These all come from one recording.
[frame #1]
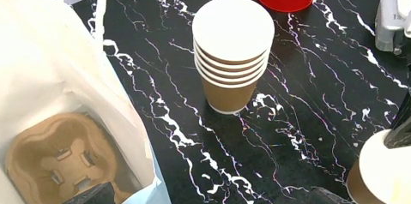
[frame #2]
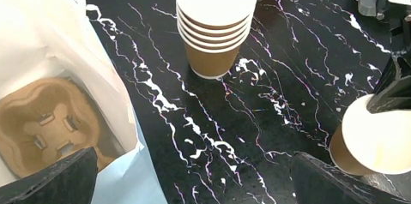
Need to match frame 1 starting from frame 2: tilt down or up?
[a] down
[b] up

b

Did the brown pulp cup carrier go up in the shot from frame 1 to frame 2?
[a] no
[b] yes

b

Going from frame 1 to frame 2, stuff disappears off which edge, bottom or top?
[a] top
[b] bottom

a

